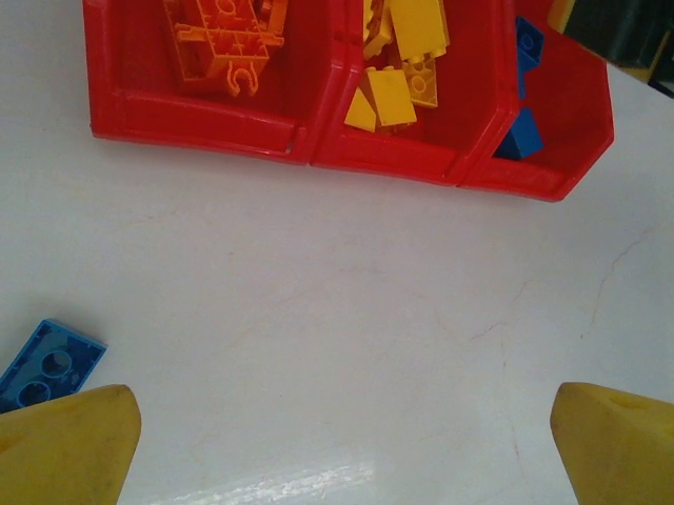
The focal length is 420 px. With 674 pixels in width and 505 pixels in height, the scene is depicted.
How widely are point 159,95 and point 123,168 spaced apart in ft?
0.181

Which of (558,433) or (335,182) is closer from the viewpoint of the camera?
(558,433)

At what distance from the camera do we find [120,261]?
0.232 metres

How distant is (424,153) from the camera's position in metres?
0.282

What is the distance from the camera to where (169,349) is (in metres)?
0.239

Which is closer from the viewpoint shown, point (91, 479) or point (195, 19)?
point (91, 479)

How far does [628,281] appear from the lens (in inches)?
17.79

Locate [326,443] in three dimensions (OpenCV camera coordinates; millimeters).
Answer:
(-7, 129, 277)

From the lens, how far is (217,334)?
252 millimetres

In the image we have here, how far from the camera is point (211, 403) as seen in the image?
247mm

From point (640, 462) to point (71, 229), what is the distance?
25.3 cm

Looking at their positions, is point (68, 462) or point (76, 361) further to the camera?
point (76, 361)

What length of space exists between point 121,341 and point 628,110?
572mm

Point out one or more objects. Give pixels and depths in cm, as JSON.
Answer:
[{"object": "red tray", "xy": [200, 112], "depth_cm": 21.7}]

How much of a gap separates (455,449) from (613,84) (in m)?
0.444

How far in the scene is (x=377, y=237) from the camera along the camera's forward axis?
1.020ft

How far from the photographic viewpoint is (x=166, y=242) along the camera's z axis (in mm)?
244

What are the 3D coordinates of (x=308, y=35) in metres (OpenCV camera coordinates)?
(-0.017, -0.126, 0.238)
